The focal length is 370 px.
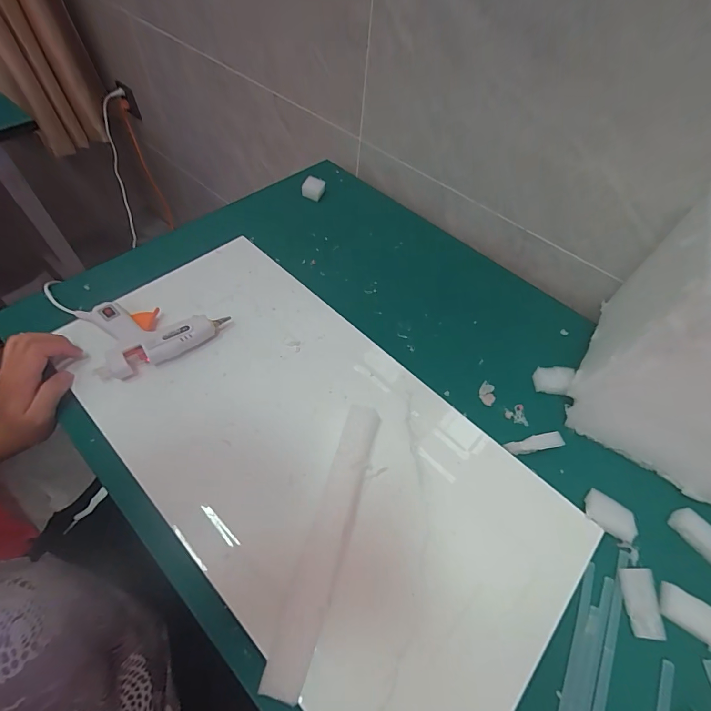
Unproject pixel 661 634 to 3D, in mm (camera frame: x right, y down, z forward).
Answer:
(277, 252, 339)

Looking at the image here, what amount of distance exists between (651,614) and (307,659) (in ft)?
1.04

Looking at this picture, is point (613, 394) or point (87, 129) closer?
point (613, 394)

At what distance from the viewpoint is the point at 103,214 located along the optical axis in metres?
1.40

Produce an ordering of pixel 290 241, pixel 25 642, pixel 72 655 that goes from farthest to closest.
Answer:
pixel 290 241
pixel 72 655
pixel 25 642

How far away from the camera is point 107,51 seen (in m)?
1.11

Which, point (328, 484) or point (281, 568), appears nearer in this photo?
point (281, 568)

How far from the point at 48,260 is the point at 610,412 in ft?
5.64

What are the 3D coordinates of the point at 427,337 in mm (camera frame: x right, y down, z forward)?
(99, -25, 517)

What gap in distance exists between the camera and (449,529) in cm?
36.9

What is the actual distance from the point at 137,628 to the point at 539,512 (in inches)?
16.84

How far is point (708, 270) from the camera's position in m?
0.29

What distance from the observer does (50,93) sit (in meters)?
1.11

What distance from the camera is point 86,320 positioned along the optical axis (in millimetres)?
466

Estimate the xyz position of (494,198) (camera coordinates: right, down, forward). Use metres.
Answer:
(0.232, -0.262, 0.624)

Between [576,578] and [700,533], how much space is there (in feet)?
0.48

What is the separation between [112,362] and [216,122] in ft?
2.78

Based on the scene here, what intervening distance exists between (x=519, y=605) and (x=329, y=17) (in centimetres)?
83.4

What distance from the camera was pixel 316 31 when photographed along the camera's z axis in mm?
587

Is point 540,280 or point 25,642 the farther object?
point 540,280

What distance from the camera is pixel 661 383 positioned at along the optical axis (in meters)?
0.35

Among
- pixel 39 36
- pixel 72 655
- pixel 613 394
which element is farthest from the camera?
pixel 39 36

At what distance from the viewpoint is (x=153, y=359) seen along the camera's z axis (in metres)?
0.43
